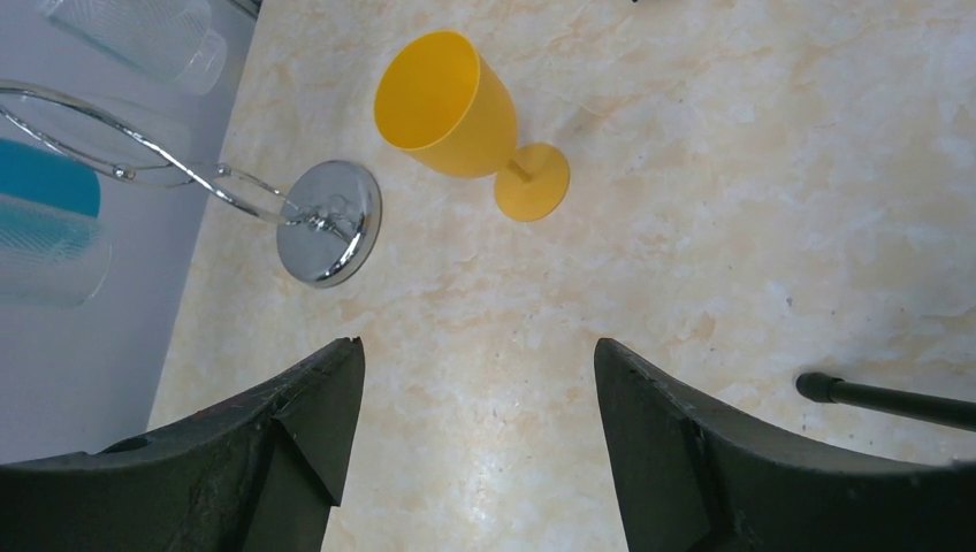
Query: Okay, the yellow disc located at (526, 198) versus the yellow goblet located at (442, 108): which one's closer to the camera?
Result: The yellow goblet
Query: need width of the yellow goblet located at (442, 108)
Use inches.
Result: 3 inches
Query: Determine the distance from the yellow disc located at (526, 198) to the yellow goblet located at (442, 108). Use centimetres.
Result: 12 centimetres
